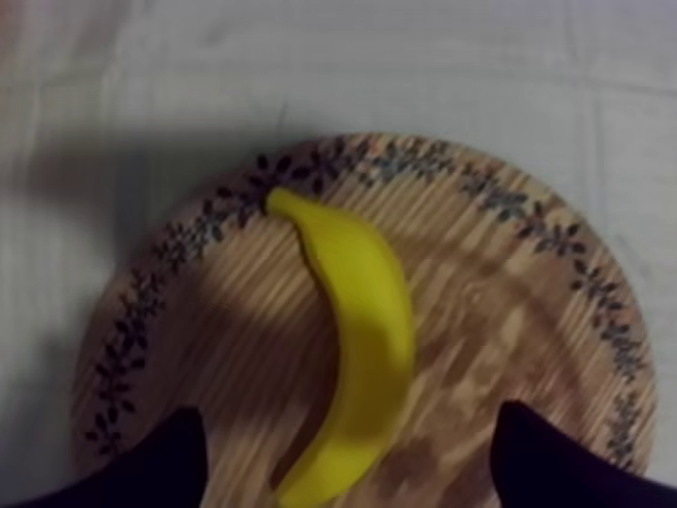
how far is the spot at (145, 315) from the spot at (553, 212) in real life
Measure in meters. No need to be exact. -> ~0.24 meters
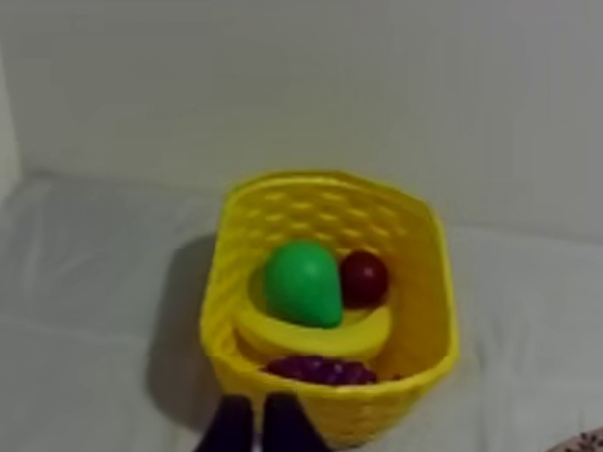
how far is the spot at (152, 301) from the spot at (405, 41) in real life
Measure in meters. No need to be exact. -> ~0.35 meters
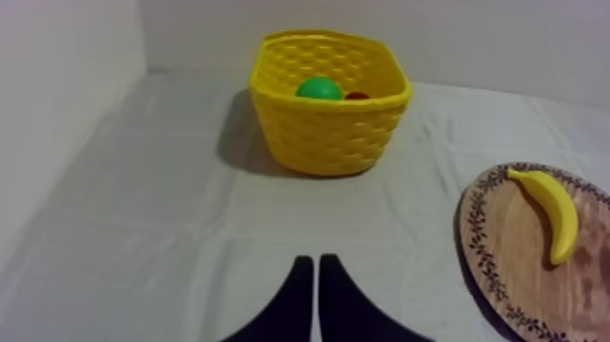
how far is the spot at (41, 101) from the spot at (58, 299) in real life
Measure in meters. No need to be exact. -> ~0.26 meters
